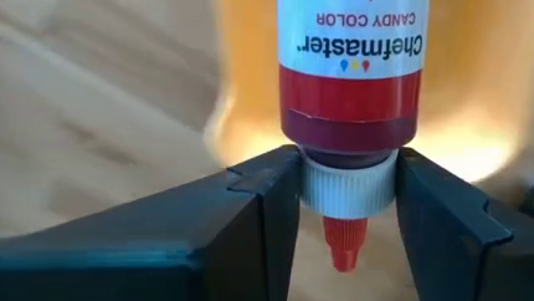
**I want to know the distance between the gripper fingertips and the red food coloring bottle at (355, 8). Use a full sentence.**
The red food coloring bottle at (355, 8) sits 4.5 cm from the gripper's fingertips.

